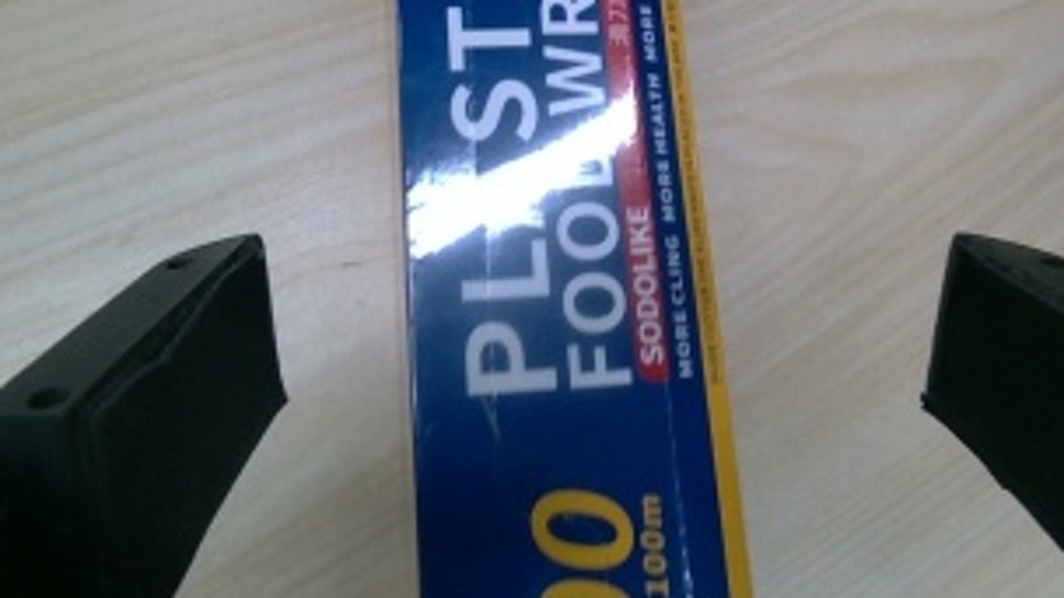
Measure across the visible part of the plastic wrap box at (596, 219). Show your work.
Physical span ~ 4.8 cm
Edge pixels: (408, 228), (702, 214)
Span in pixels = sqrt((702 - 408)**2 + (228 - 214)**2) = 294 px
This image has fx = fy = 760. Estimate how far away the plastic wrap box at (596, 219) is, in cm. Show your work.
Depth = focal length * physical span / span in pixels = 760 * 4.8 / 294 = 12.4 cm
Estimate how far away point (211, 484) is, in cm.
8.0
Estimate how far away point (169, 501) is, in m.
0.072
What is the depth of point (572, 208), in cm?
12.1
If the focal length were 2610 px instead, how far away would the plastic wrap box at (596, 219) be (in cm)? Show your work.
Depth = focal length * physical span / span in pixels = 2610 * 4.8 / 294 = 42.6 cm
